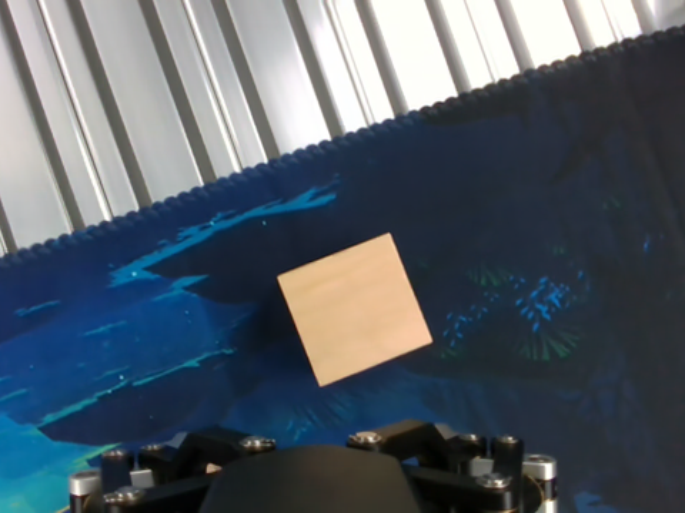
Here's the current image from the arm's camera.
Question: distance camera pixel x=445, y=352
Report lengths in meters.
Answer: 0.382 meters.

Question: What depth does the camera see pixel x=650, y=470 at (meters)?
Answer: About 0.387 meters.

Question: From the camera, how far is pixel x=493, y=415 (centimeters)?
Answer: Somewhere near 38.2 centimeters.

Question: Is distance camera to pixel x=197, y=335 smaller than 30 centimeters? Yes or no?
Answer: No.

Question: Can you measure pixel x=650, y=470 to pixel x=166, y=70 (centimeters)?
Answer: My estimate is 37.0 centimeters.

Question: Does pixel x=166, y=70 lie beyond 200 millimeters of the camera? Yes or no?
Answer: Yes.

